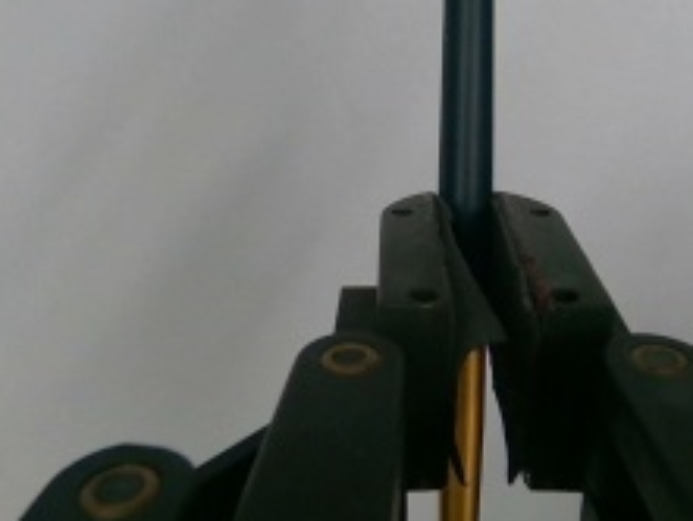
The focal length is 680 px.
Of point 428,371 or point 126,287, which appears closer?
point 428,371

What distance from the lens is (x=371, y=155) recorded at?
7.91 inches

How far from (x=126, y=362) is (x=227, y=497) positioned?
15.9 centimetres

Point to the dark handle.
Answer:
[465,17]

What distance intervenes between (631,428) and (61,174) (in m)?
0.186

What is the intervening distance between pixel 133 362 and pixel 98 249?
1.42 inches

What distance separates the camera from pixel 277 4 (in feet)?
0.640

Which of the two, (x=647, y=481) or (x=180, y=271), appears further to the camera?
(x=180, y=271)

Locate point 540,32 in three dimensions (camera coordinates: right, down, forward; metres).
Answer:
(0.057, -0.067, 0.192)

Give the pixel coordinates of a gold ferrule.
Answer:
(462,447)

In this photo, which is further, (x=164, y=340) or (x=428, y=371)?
(x=164, y=340)

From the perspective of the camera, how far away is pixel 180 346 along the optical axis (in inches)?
8.43

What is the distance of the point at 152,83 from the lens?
7.92 inches

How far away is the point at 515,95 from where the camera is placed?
195 millimetres

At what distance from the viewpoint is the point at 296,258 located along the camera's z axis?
208 millimetres

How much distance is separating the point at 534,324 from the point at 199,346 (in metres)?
0.153

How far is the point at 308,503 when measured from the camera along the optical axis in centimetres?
5.6

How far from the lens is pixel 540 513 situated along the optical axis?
21.8 centimetres

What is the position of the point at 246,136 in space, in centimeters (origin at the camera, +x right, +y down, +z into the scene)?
(-2.9, -3.7, 20.2)
